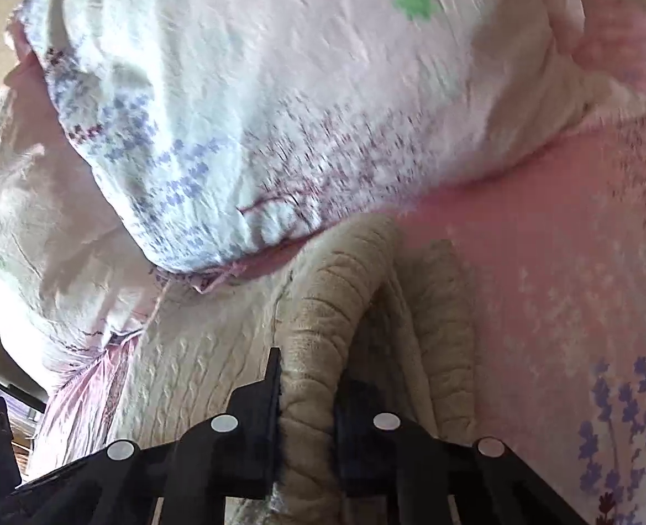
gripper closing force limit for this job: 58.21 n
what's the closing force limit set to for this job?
the closing force limit is 58.21 n.
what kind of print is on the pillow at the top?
a floral print with purple and dark red sprigs
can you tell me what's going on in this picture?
a black two-jawed gripper is at a beige cable-knit garment or cloth on a pink floral bed with pillows.
In this picture, how far from the camera is the point at [318, 108]? (in centimetres)
about 17.7 cm
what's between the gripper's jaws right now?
a fold of beige knitted fabric
